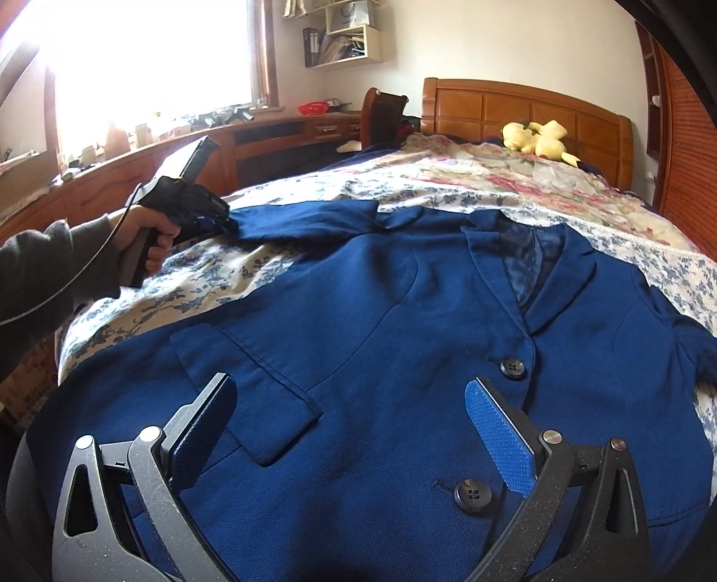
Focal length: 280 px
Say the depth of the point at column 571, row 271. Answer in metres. It's 0.275 metres away.
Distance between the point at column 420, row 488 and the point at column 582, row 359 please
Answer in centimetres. Around 17.7 centimetres.
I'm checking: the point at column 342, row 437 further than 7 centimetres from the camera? yes
